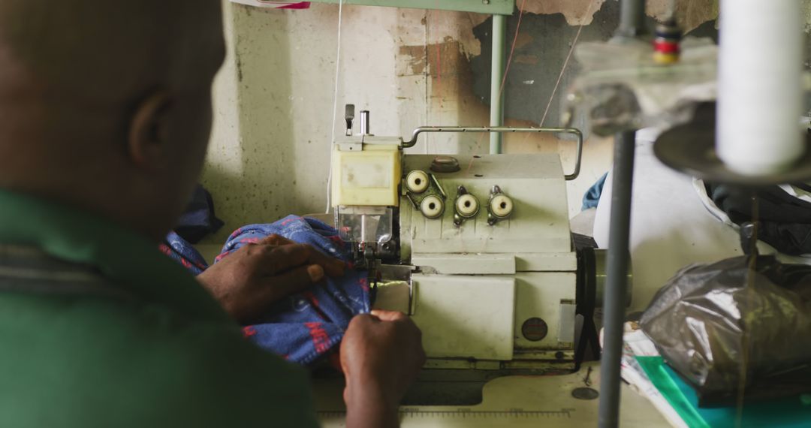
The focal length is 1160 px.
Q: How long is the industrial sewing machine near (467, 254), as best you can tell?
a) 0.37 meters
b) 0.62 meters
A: a
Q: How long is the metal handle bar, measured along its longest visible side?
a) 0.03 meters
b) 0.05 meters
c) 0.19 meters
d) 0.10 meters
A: c
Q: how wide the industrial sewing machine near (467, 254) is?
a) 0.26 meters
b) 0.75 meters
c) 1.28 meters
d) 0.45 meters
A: a
